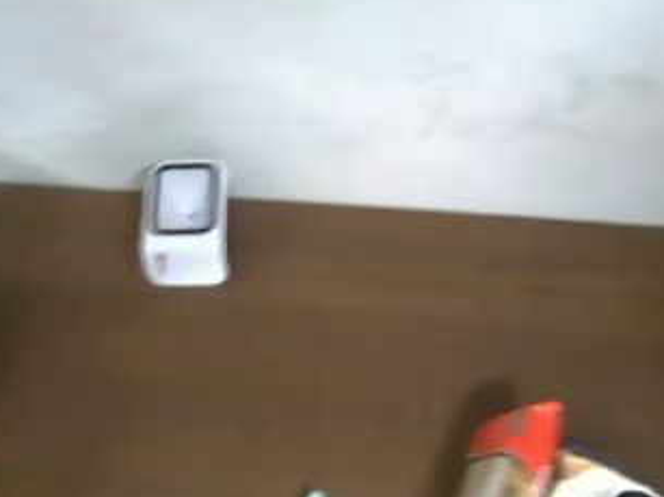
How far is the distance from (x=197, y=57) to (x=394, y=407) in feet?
1.332

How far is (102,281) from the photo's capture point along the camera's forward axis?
0.794 metres

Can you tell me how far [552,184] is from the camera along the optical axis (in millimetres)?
795

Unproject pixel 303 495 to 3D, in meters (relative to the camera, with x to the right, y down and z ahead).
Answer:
(-0.026, 0.224, 0.627)

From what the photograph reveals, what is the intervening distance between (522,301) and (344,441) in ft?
0.818

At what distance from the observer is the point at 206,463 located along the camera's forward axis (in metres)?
0.648

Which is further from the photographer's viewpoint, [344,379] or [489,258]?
[489,258]

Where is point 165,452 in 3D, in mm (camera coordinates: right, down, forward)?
(-160, 196, 654)

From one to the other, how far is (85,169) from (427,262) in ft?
1.451

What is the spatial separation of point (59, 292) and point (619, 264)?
0.626 meters

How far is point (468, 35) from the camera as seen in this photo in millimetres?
666

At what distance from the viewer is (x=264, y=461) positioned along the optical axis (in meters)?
0.649

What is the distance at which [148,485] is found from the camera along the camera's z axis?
633 mm

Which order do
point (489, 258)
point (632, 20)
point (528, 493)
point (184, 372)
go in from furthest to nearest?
point (489, 258) → point (184, 372) → point (632, 20) → point (528, 493)

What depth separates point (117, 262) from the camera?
2.662 feet

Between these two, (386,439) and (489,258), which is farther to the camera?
(489,258)

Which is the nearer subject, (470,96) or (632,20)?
(632,20)

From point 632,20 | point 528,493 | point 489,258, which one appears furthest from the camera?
point 489,258

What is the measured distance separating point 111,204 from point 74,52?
209 mm

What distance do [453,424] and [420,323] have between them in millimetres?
118

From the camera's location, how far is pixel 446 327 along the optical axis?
745 millimetres

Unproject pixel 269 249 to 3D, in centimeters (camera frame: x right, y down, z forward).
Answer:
(-7.5, 0.2, 81.9)

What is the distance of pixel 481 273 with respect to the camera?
0.792 meters
